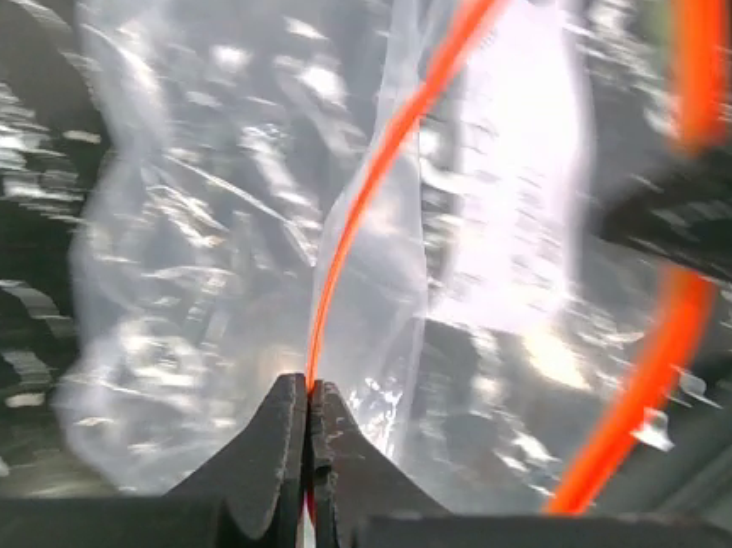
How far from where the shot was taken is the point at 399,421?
12.74 inches

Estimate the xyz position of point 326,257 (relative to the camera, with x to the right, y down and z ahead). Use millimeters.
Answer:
(-20, -8, 329)

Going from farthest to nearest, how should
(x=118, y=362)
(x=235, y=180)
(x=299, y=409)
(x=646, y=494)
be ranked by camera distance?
(x=646, y=494), (x=235, y=180), (x=118, y=362), (x=299, y=409)

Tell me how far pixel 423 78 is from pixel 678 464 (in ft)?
0.804

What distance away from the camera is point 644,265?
369 millimetres

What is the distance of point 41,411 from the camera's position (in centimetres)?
28.7

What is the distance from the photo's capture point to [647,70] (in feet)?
1.279

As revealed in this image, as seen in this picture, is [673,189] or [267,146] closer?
[673,189]

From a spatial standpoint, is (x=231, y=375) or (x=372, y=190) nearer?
(x=231, y=375)

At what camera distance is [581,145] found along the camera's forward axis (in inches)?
14.67

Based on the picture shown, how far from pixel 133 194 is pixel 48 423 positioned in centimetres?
11.4

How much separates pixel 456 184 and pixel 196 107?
13.7 cm

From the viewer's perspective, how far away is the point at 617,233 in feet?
0.625

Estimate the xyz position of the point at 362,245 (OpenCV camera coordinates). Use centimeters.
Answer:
(-0.2, -1.4, 33.5)

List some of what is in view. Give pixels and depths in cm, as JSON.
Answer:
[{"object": "zipper", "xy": [406, 131], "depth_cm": 35.0}]

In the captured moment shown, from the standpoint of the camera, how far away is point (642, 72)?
1.277 feet

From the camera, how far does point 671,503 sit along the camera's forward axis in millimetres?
352

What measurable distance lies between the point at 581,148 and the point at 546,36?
0.065m
